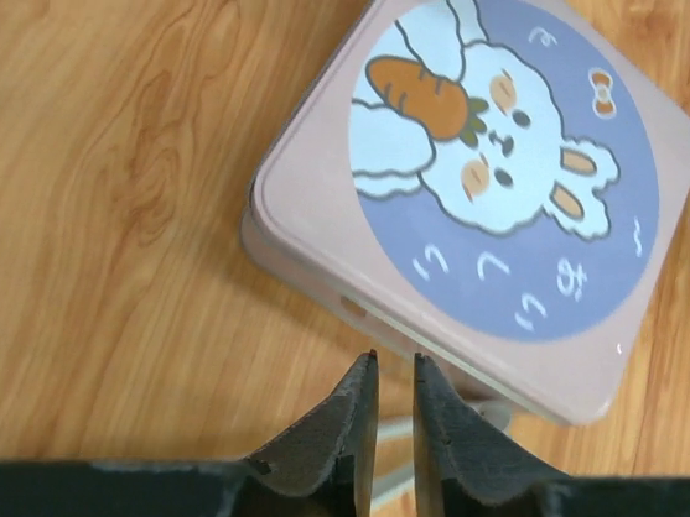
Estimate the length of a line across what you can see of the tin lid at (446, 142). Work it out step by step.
Physical span ≈ 17.9 cm
Opposite edges: (329, 64), (654, 280)
Apparent span = √((654 - 329)² + (280 - 64)²) = 390 px
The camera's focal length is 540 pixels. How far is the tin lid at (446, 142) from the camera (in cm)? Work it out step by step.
Distance = focal length · physical span / apparent span = 540 · 17.9 / 390 = 24.8 cm
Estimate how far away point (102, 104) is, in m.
0.233
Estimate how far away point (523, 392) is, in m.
0.227
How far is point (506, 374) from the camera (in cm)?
22.3
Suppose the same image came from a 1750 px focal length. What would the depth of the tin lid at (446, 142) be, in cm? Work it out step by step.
Distance = focal length · physical span / apparent span = 1750 · 17.9 / 390 = 80.3 cm
